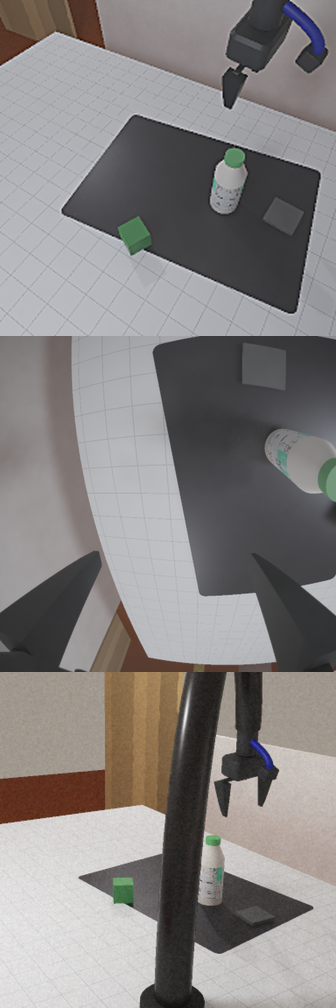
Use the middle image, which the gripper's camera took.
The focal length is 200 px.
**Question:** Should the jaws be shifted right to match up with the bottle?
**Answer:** yes

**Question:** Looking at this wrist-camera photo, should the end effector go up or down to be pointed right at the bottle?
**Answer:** up

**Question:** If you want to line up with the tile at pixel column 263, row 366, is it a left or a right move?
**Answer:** right

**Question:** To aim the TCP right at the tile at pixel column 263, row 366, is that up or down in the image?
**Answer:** up

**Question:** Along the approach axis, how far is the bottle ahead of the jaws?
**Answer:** around 1.2 in

